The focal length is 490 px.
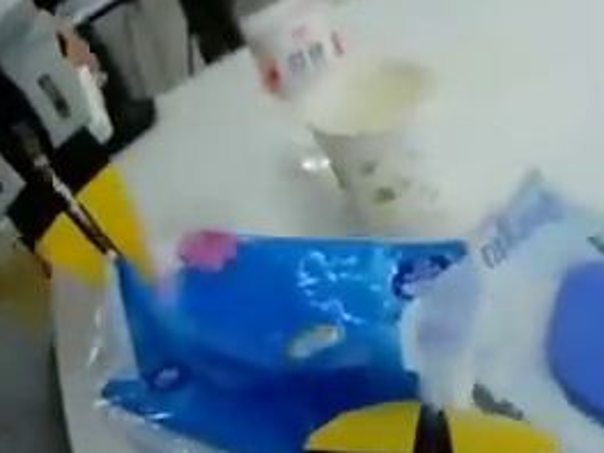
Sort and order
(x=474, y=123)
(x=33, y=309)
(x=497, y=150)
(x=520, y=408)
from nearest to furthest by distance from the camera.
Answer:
(x=520, y=408), (x=497, y=150), (x=474, y=123), (x=33, y=309)

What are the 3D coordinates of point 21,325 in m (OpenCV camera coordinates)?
(-0.234, 0.081, 0.346)

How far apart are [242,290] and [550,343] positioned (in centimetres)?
12.8

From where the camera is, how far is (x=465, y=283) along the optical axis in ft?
0.496

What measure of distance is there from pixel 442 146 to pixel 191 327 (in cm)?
22.0

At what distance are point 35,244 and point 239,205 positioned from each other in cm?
18.7

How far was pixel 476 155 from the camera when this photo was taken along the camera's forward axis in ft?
0.983

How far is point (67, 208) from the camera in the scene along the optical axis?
0.185 metres

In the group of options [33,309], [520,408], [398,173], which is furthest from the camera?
[33,309]

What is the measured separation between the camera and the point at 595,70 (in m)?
0.321

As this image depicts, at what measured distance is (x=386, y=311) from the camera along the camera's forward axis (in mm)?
151

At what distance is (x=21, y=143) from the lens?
7.55 inches

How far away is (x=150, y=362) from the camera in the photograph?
183 mm

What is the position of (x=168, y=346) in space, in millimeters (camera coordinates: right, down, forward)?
(-52, 45, 177)

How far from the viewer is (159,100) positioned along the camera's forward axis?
56.8 cm

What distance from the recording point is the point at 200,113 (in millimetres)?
493

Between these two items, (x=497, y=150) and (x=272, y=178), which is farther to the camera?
(x=272, y=178)

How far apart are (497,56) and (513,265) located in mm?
242

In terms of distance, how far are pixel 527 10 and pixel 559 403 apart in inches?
16.58

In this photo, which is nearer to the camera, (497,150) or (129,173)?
(497,150)

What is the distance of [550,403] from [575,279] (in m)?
0.064

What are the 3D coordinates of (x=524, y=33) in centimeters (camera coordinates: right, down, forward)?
(20.2, -18.3, 39.7)
